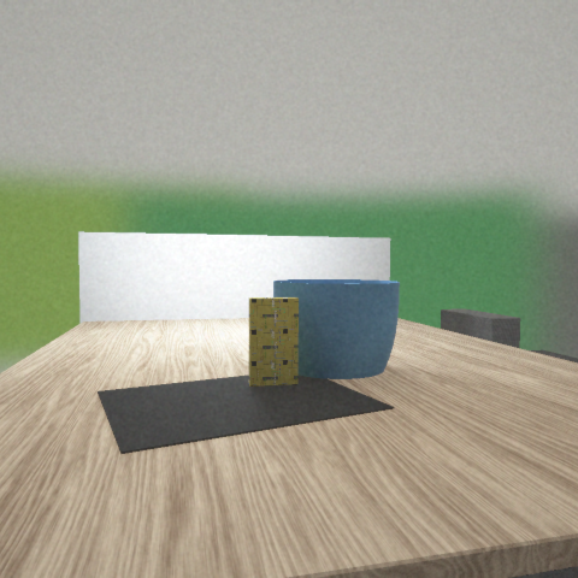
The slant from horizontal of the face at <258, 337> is 90 deg.
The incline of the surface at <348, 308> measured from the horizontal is 88 deg.
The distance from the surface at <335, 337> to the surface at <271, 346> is 12 centimetres.
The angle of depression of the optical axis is 3 deg.
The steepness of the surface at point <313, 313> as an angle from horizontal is 87 deg.
